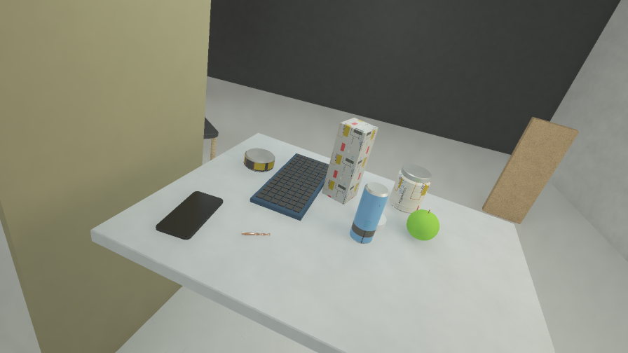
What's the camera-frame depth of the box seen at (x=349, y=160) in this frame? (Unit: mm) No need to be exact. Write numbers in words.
Eight hundred eleven millimetres.

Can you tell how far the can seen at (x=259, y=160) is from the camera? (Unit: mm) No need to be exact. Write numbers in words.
Nine hundred three millimetres.

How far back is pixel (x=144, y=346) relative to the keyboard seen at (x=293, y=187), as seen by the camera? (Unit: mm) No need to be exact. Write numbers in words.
Three hundred ninety-one millimetres.

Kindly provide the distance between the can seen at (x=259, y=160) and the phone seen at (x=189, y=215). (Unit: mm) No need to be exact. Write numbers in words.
Two hundred seventy-one millimetres.

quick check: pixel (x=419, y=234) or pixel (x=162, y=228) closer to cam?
Pixel (x=162, y=228).

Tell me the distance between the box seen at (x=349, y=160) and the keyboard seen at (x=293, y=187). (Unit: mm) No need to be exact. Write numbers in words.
One hundred sixty millimetres.

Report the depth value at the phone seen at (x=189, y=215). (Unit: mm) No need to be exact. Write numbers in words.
Six hundred eighty-nine millimetres.

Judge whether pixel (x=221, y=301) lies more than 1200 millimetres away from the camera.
No.

